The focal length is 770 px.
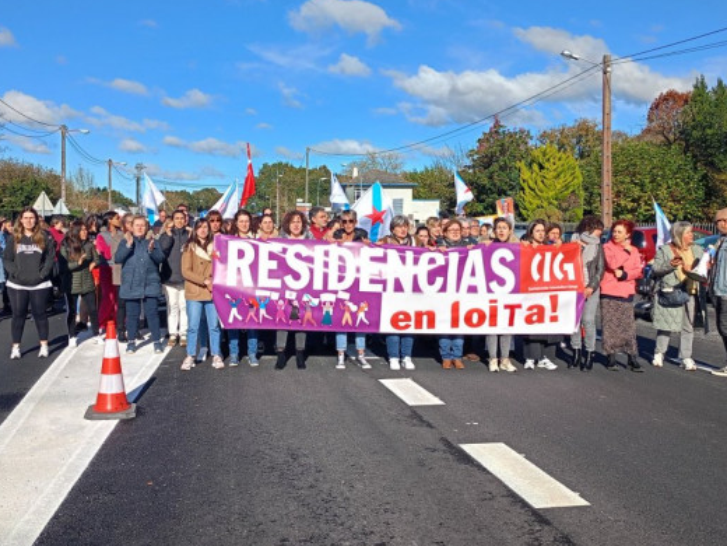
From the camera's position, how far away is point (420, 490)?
5.00 metres

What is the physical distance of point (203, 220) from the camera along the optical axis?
9.30 metres

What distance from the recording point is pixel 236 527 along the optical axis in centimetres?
433

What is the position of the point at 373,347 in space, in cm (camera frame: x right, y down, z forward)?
(14, 103, 1072)

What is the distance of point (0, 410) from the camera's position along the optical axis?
6.76 m

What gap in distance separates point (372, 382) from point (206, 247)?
102 inches

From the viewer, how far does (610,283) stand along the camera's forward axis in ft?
31.0

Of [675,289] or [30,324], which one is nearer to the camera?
[675,289]

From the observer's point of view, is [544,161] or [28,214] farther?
[544,161]

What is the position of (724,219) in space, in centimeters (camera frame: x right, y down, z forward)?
(405, -61, 894)

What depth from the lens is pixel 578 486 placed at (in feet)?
16.9

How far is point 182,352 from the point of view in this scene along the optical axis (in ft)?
32.9

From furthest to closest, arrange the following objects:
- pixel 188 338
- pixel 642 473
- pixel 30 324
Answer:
1. pixel 30 324
2. pixel 188 338
3. pixel 642 473

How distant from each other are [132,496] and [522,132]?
5989cm

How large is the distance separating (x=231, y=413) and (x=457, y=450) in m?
2.10

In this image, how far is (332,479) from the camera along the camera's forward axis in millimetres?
5174

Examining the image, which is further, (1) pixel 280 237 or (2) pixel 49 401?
(1) pixel 280 237

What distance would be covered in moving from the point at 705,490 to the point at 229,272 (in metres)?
5.62

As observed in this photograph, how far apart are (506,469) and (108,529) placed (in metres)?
2.68

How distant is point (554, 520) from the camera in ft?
14.9

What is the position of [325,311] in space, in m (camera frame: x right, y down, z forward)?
(-0.46, 0.45, 9.20)

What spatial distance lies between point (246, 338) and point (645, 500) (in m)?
5.92

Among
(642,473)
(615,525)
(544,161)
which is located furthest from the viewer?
(544,161)
